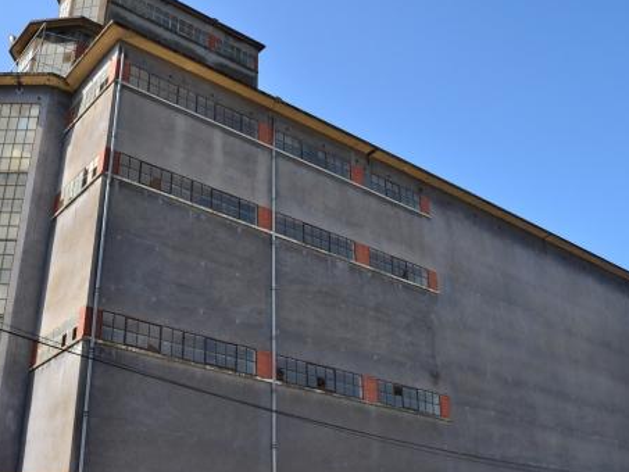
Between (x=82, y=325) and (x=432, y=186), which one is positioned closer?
(x=82, y=325)

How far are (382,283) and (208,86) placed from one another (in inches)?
454

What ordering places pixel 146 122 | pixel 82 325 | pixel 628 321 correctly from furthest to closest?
pixel 628 321
pixel 146 122
pixel 82 325

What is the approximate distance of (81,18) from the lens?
1464 inches

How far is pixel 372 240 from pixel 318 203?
133 inches

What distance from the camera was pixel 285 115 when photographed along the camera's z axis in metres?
36.0

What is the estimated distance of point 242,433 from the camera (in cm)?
2811

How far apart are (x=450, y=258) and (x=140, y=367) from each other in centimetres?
1917

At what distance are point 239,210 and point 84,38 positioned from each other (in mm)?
12489

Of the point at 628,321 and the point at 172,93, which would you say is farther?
the point at 628,321

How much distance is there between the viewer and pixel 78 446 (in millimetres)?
24320

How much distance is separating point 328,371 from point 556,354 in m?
17.9

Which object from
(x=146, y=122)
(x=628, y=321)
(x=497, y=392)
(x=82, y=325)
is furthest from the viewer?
(x=628, y=321)

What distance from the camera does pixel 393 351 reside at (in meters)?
34.9

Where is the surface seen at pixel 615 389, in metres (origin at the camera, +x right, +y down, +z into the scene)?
(17.80, 9.06, 47.95)

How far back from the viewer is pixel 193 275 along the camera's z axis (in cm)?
2939

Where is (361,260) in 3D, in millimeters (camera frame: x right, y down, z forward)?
(2100, 1080, 35895)

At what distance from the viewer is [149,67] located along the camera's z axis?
3194 cm

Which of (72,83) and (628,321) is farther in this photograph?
(628,321)

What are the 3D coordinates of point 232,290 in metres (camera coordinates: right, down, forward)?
(-3.08, 2.06, 30.26)

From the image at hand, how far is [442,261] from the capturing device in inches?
1581

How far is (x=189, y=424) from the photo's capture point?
88.5 ft

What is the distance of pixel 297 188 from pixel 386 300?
21.0 ft
